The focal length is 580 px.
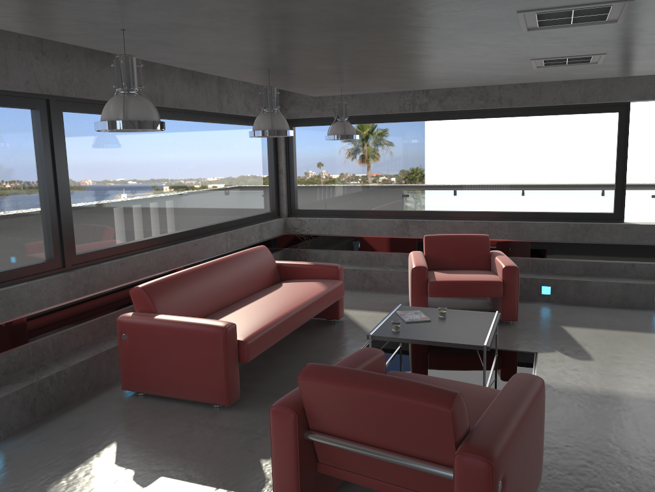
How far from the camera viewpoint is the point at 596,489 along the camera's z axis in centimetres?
328

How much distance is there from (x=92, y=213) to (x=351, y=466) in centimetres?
368

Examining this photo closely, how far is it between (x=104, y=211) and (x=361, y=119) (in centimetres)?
413

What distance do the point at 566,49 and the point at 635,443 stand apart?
9.19ft

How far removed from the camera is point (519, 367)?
5.14 metres

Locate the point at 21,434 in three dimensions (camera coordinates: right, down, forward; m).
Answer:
(-2.18, 1.34, 4.13)

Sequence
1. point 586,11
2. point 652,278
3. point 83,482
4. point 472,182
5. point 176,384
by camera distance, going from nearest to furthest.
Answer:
point 586,11, point 83,482, point 176,384, point 652,278, point 472,182

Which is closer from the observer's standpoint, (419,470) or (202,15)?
(419,470)

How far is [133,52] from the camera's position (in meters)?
3.97

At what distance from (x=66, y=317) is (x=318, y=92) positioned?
3737 millimetres

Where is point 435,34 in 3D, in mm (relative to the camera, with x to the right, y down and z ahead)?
(678, -1324, 3607)

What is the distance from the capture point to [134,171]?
5.92 m

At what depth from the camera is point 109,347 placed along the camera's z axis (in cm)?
506

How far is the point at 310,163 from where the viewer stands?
8.81m

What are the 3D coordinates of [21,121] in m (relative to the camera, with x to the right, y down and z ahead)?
(-2.46, -1.00, 4.65)

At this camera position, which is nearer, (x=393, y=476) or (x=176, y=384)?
(x=393, y=476)

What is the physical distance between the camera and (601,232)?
24.0ft

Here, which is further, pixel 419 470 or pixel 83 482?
pixel 83 482

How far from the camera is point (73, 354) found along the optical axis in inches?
193

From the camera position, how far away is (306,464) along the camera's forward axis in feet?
9.78

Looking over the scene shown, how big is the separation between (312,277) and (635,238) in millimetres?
4075

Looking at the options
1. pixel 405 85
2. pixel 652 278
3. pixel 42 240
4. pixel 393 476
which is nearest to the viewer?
pixel 393 476

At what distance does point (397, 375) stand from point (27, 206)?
3.29m
